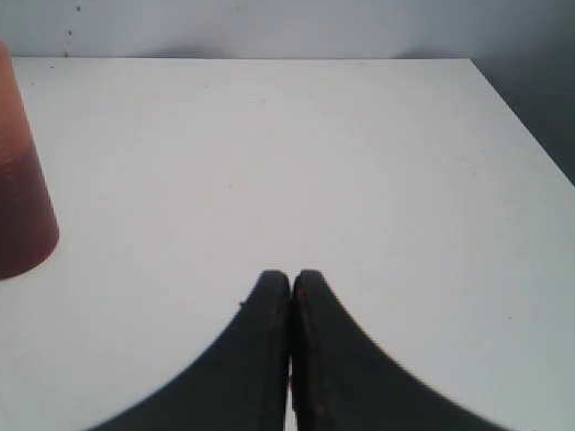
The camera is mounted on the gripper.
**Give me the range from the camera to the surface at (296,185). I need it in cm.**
around 46.6 cm

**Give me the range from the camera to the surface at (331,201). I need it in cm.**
around 44.8 cm

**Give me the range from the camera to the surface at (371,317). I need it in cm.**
around 34.7 cm

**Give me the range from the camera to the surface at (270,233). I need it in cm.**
around 41.3 cm

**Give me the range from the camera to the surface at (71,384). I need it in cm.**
around 30.5 cm

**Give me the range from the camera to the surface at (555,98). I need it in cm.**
around 73.4 cm

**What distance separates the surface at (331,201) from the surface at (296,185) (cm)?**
around 3.7 cm

